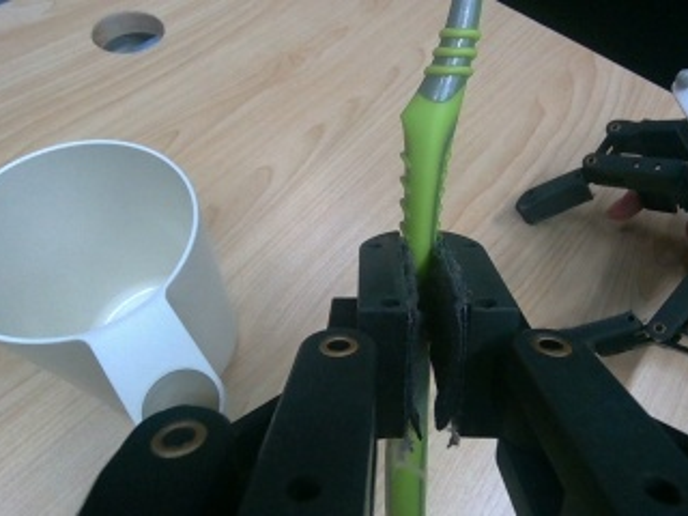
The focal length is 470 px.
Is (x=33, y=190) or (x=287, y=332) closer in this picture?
(x=33, y=190)

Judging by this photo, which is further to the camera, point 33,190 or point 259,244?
point 259,244

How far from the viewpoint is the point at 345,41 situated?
35.8 cm

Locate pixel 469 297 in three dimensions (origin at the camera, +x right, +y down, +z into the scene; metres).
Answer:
(0.021, 0.007, 0.076)

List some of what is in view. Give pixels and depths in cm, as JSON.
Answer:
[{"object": "green-handled toothbrush", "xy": [428, 151], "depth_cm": 8.2}, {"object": "white cup", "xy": [80, 276], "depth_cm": 20.9}]

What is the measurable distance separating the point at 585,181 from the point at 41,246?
262 mm

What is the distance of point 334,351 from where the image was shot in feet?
0.24

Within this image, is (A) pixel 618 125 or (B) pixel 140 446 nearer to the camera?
(B) pixel 140 446

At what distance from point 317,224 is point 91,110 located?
0.17 m

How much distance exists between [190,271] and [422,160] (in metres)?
0.09

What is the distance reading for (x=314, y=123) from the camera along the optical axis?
1.024 feet

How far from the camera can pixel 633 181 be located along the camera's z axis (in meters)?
0.23

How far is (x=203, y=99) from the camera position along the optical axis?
318mm

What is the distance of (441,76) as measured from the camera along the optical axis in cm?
7.8

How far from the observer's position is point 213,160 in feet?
0.96

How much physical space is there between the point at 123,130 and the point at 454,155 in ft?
0.69

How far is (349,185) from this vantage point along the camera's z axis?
0.29 metres

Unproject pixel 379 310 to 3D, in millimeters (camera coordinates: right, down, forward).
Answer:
(6, 9, 75)
